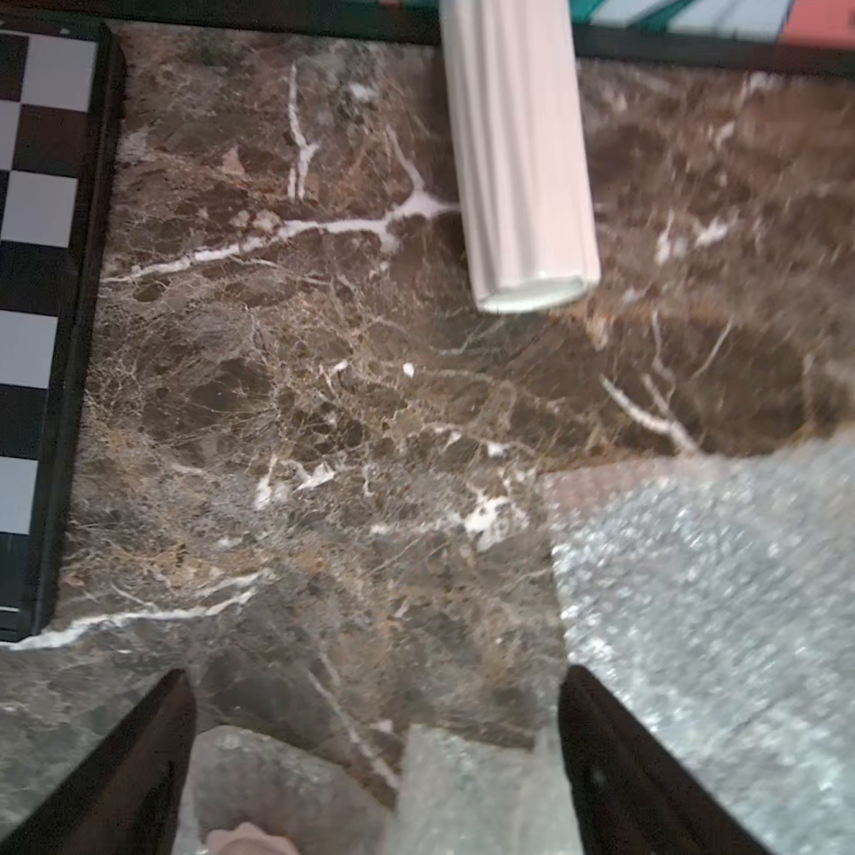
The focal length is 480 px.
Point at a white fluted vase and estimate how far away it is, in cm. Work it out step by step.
Location: (509, 40)
Endpoints: (456, 159), (584, 144)
Size in pixels = √((584 − 456)² + (159 − 144)²) = 129 px
Physical size ≈ 6.1 cm
Depth = focal length × physical size / size in pixels = 480 × 6.1 / 129 = 22.7 cm
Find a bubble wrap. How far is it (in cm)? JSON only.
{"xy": [820, 607], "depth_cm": 25.6}
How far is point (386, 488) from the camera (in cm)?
25.7
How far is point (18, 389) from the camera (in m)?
0.228
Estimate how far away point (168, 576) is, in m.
0.252
